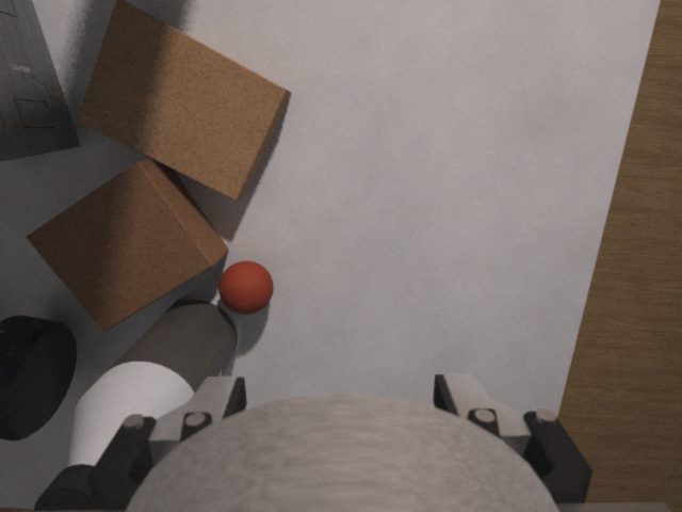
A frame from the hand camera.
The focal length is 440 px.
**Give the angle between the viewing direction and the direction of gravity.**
16°.

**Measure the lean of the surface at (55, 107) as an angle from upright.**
0°.

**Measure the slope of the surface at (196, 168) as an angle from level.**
0°.

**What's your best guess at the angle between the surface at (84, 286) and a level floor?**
0°.

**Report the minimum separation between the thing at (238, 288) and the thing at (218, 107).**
4.5 centimeters.

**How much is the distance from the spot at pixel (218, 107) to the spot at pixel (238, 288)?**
12.1 centimeters.

